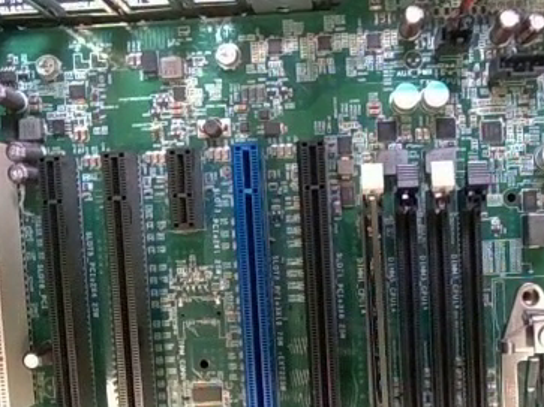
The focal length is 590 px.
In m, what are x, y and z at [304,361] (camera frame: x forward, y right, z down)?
(0.191, 0.011, 0.052)

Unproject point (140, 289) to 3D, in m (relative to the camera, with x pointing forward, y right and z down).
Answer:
(0.198, -0.043, 0.029)

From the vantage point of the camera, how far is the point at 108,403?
199mm

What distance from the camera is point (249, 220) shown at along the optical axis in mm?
190

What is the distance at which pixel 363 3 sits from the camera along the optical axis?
195 millimetres

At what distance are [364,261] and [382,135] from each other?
0.135 feet

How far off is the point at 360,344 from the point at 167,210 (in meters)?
0.078

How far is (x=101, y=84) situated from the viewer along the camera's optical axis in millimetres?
205

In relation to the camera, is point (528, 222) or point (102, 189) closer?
point (528, 222)

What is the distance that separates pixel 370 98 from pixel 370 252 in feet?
0.164

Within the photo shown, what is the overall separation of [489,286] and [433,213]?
0.031 meters

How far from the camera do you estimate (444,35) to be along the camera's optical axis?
17.6 centimetres

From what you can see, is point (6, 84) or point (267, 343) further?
point (6, 84)

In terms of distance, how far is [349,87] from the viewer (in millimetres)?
194

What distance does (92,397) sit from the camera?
7.79 inches

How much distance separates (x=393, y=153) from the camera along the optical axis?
0.189 meters

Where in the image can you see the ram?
(379, 320)

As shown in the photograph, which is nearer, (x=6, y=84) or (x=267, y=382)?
(x=267, y=382)
